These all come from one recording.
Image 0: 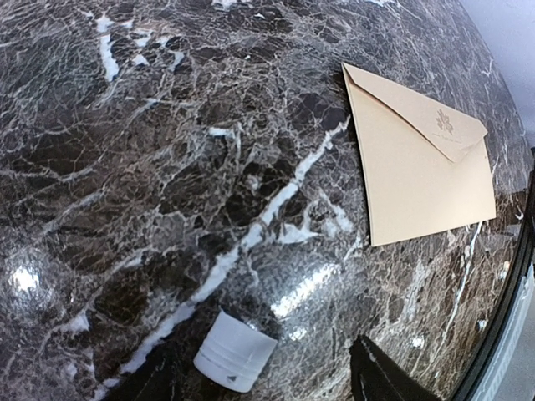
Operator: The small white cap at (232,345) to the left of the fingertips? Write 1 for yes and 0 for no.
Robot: 1
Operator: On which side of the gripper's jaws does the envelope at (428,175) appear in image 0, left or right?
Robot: right
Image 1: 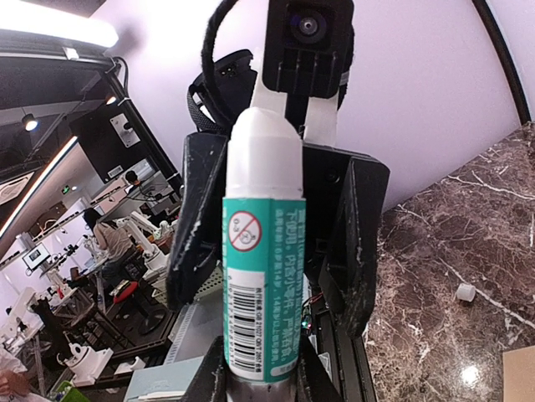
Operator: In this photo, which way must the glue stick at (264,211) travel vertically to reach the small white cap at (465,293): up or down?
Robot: down
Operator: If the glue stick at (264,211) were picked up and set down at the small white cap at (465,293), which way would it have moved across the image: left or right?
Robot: right
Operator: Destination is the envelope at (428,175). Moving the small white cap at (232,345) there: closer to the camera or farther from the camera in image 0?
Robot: farther
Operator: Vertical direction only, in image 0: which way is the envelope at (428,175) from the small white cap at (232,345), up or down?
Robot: up
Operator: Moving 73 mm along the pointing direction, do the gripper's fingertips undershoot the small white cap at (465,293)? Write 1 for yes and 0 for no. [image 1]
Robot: 1
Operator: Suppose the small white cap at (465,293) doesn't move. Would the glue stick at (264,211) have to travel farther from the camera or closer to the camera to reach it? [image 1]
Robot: farther
